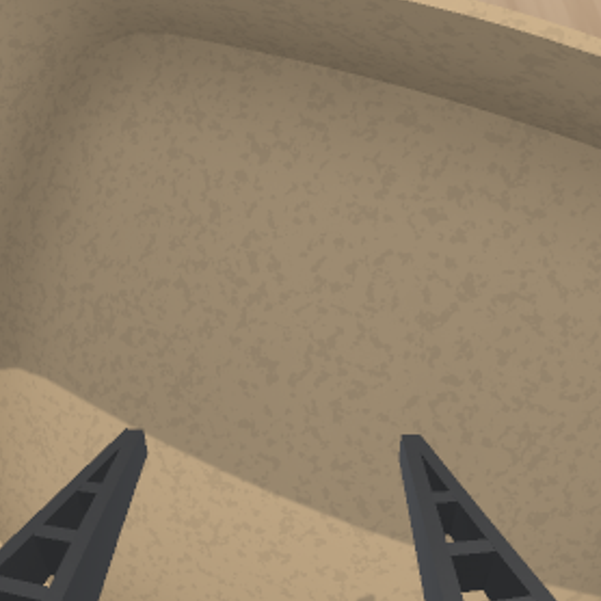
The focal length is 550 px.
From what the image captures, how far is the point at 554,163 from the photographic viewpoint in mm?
141

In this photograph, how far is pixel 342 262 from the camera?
0.158 meters

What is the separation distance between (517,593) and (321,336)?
0.311 ft

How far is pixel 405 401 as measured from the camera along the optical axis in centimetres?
15.5

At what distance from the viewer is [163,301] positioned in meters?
0.173

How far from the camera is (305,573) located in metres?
0.166

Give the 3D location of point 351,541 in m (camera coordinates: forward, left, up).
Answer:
(0.162, -0.015, -0.076)

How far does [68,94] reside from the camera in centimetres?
18.1

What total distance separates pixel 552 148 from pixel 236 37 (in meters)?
0.099

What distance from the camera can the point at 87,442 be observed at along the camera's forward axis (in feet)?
0.606

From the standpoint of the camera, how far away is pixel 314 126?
158 millimetres

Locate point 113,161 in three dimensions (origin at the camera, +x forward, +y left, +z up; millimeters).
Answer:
(176, 64, 46)

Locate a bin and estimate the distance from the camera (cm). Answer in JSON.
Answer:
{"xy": [336, 303], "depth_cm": 15.9}
